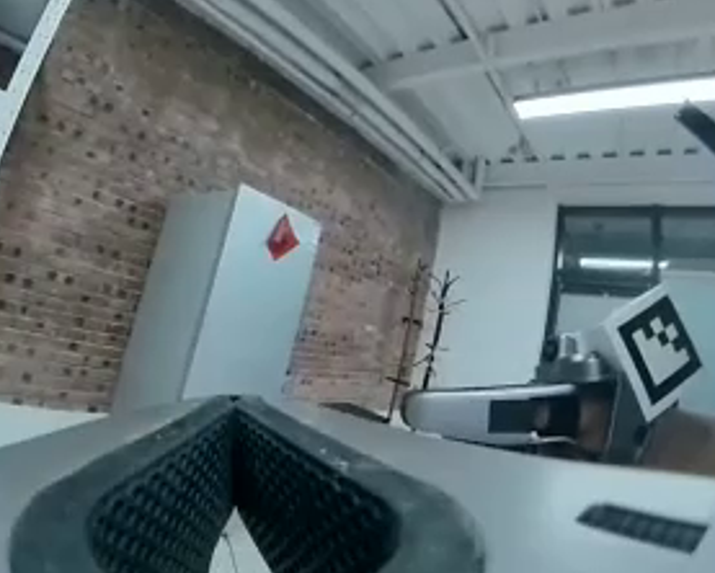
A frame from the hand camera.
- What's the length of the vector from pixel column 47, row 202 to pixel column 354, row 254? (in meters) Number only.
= 2.25
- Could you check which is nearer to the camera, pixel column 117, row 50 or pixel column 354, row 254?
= pixel column 117, row 50
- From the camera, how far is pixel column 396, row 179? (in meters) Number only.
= 3.51
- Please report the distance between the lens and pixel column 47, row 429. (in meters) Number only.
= 1.39
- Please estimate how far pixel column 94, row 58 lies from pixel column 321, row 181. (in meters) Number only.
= 1.70
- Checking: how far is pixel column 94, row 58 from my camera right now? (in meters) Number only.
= 1.28
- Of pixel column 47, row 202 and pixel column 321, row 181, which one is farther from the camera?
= pixel column 321, row 181
